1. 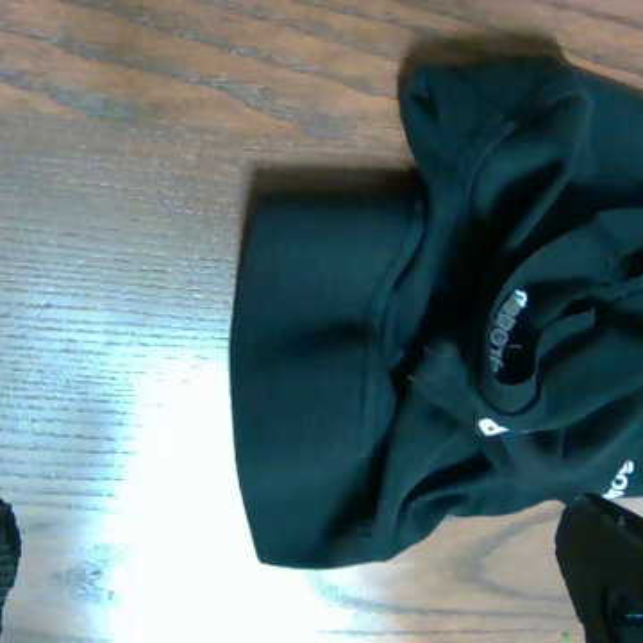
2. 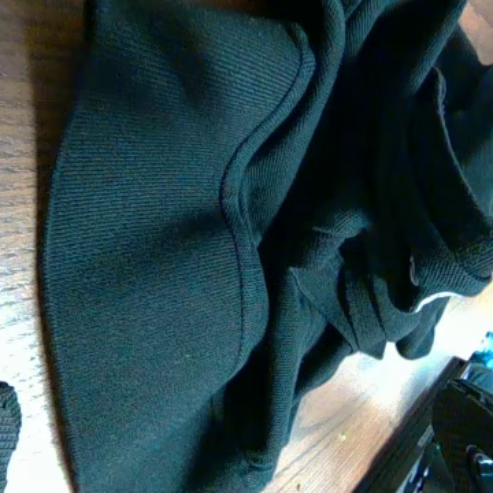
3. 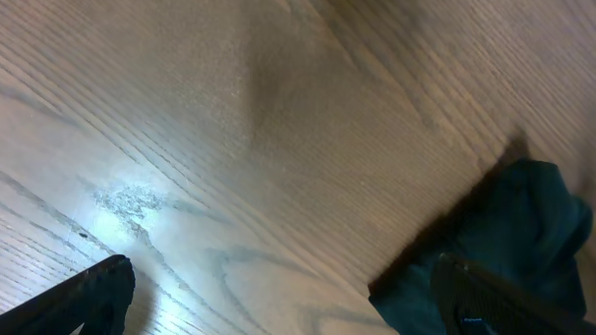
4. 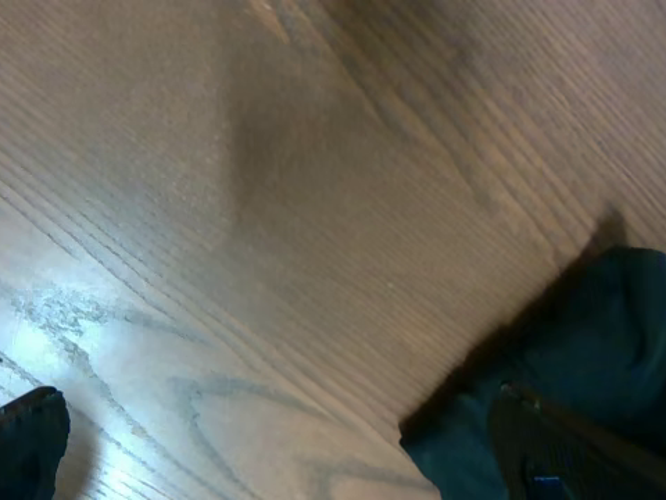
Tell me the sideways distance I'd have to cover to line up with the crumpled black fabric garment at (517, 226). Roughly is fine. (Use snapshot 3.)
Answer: 232 mm right
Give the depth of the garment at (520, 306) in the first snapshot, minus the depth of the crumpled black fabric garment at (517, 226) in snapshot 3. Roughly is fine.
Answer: -73 mm
